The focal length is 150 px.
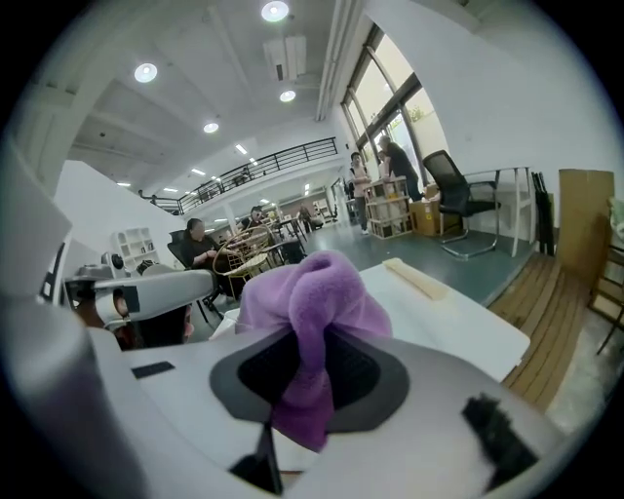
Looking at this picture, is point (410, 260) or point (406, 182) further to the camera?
point (406, 182)

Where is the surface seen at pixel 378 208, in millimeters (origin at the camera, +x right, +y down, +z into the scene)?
(948, -643, 2044)

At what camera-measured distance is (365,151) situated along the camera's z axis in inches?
162.55

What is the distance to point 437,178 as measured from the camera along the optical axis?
3.668 feet

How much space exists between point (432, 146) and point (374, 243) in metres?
2.114

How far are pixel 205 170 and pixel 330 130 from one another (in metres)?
5.518

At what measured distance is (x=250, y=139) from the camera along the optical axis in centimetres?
481.5

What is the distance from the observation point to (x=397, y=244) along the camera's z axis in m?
1.844

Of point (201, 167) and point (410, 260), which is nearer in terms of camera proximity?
point (410, 260)

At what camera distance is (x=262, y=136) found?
485.7 centimetres

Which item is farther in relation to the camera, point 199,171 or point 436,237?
point 199,171

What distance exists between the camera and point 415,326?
20.4 cm

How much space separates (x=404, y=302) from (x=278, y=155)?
6507mm

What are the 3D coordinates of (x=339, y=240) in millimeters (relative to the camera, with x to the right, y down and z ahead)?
(518, -229, 3054)

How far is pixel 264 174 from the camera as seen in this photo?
514.1cm

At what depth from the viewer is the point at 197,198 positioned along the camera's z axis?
509.6 cm

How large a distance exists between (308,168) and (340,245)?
4.032 meters

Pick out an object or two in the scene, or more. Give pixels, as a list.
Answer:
- towel (313, 291)
